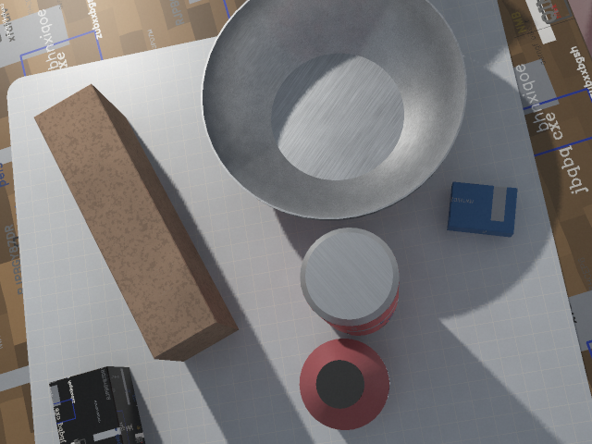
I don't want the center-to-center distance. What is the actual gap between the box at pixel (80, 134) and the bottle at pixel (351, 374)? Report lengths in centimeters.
7.1 centimeters
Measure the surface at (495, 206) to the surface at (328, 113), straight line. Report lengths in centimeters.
15.9 centimeters
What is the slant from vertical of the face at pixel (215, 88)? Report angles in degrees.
24 degrees
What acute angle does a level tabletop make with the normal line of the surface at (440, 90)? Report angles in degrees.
40 degrees
